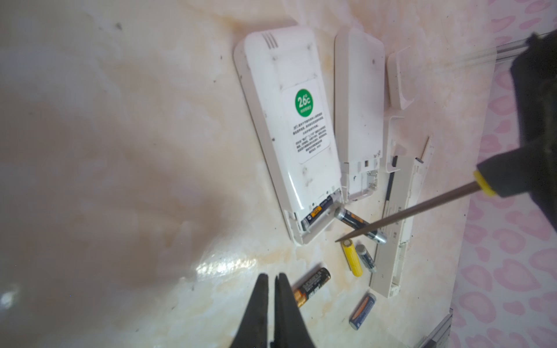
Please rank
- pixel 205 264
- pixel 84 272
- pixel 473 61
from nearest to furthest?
pixel 84 272 → pixel 205 264 → pixel 473 61

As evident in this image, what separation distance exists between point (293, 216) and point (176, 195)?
0.240ft

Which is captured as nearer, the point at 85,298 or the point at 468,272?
the point at 85,298

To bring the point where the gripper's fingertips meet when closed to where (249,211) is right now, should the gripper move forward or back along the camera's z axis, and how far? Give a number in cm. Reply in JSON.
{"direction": "forward", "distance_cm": 2.8}

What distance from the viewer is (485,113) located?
0.552 meters

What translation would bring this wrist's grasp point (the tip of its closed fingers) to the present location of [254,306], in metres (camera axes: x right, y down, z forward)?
(-0.005, -0.006, -0.023)

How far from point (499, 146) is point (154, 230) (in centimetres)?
87.0

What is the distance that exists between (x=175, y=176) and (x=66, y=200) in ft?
0.126

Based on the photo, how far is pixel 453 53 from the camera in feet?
1.068

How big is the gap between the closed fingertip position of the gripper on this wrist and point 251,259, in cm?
3.4

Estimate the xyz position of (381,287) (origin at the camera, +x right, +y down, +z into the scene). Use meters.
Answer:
(0.125, 0.120, 0.221)

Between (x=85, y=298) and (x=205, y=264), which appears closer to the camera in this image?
(x=85, y=298)

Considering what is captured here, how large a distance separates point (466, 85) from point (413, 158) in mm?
339

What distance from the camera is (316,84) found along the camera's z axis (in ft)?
0.397

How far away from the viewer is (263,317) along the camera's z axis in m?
0.066

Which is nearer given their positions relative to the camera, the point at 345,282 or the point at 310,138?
the point at 310,138

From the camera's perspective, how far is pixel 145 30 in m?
0.082

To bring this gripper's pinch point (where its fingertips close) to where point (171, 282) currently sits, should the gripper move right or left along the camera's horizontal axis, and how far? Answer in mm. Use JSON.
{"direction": "left", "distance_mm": 50}

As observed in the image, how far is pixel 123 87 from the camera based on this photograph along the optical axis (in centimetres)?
7.9

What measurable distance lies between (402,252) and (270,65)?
0.788 ft

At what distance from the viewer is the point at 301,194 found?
125 millimetres

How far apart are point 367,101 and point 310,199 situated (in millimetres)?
90

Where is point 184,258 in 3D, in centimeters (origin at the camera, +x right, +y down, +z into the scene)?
(-4.5, 4.1, 10.1)

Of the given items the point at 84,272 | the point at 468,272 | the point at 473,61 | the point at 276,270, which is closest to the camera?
the point at 84,272

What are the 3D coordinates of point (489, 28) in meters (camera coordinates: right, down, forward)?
(0.523, -0.326, 0.466)

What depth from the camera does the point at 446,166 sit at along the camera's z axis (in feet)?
1.230

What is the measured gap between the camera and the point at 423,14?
24.0 cm
